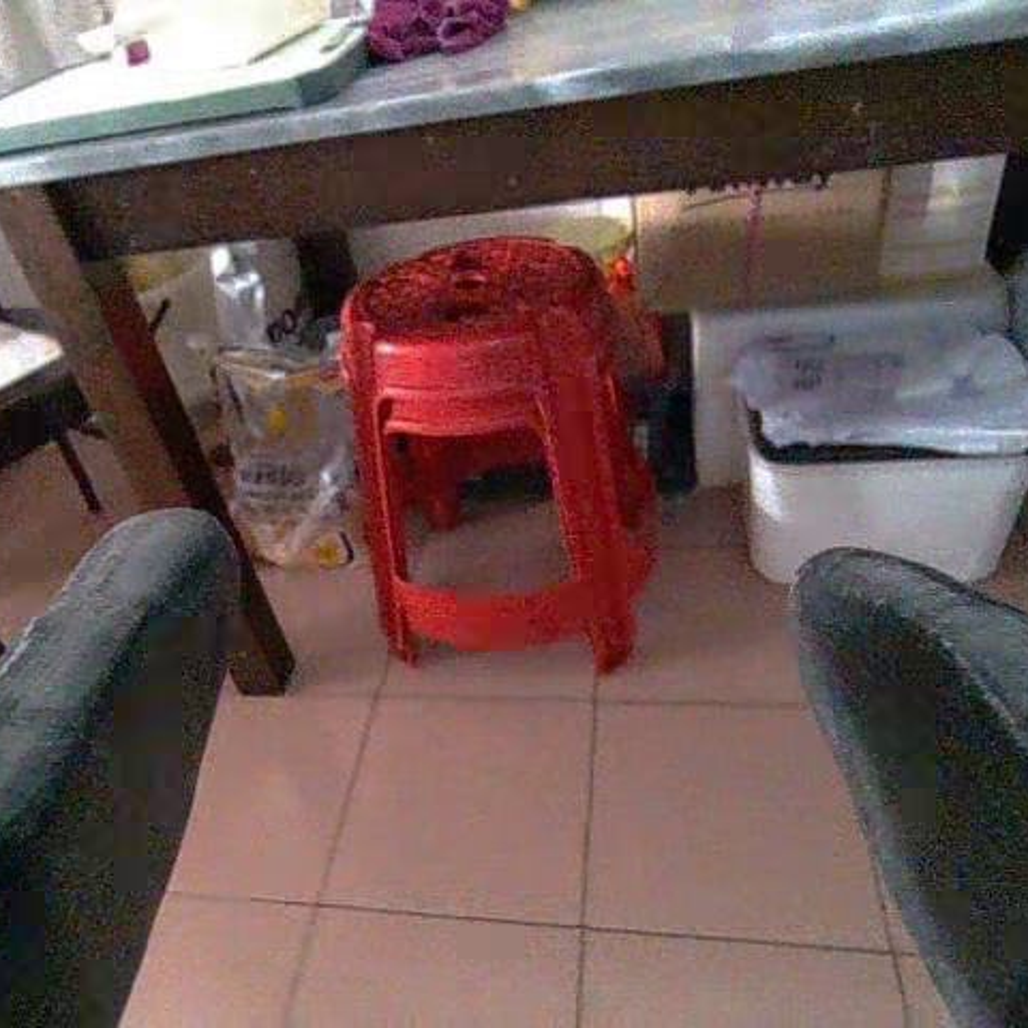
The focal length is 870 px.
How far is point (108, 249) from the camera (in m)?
0.74
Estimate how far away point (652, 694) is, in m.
1.03
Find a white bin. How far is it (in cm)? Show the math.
Location: (943, 512)
Endpoints: (749, 506), (1012, 526)
Size in pixels = √((1012 - 749)² + (526 - 506)²) = 264 px
True size ≈ 29.3 cm
Distance = focal length × true size / size in pixels = 870 × 29.3 / 264 = 96.6 cm
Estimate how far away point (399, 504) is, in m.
1.00
